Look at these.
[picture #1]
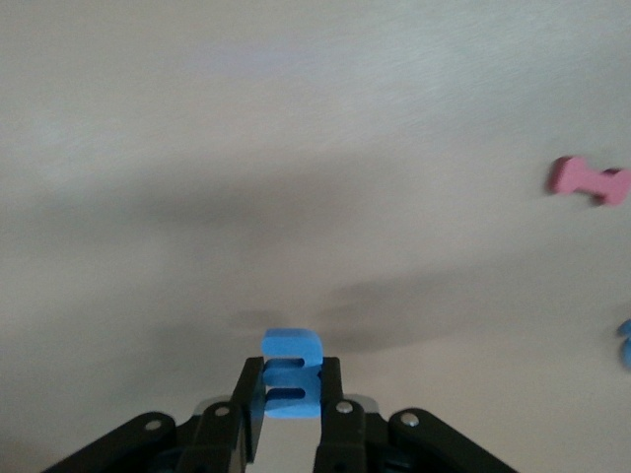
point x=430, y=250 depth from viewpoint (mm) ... 177
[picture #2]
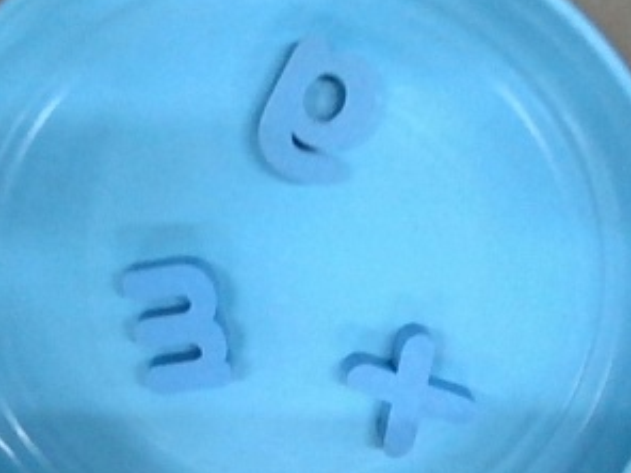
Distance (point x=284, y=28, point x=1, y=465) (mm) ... 138
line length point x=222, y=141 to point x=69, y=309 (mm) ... 62
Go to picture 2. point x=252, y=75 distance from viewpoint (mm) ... 204
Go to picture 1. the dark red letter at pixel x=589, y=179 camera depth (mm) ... 164
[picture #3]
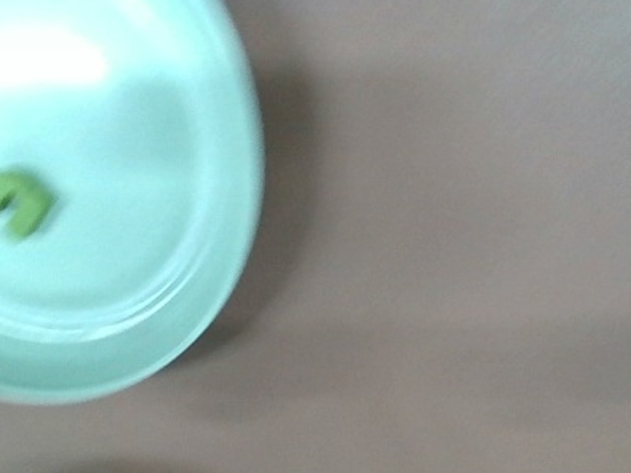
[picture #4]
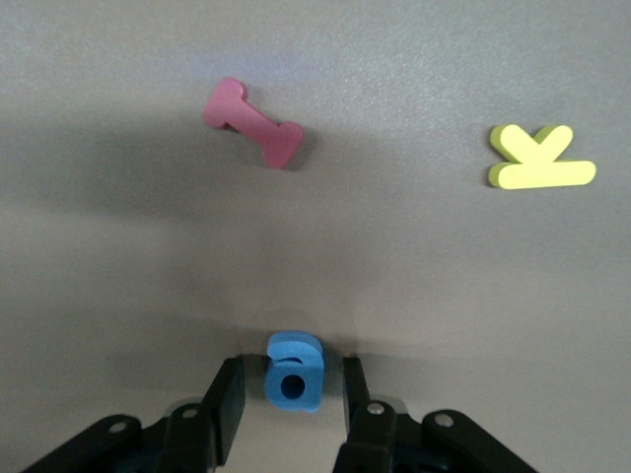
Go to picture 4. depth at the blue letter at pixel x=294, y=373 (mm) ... 146
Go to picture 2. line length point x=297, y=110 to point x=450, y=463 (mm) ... 107
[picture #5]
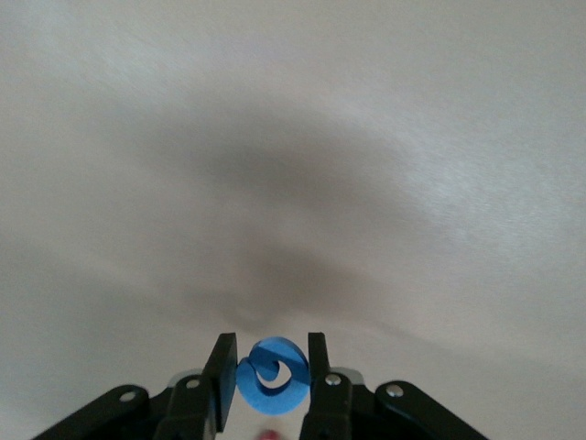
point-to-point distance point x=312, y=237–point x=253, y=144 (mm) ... 60
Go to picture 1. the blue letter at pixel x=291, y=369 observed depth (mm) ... 142
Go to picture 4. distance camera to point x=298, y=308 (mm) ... 147
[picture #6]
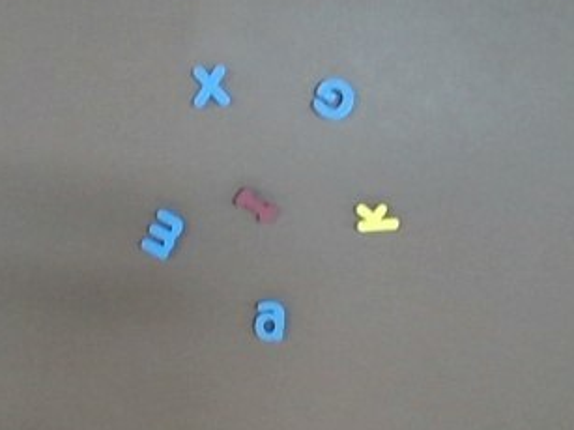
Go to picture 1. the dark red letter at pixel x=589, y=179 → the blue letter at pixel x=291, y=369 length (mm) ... 150
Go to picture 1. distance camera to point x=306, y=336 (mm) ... 141
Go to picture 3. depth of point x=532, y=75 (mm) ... 212
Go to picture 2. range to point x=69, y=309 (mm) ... 219
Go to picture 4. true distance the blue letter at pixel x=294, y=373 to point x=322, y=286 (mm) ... 35
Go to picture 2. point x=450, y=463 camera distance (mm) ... 231
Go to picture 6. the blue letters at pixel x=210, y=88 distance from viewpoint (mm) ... 573
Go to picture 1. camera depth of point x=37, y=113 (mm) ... 162
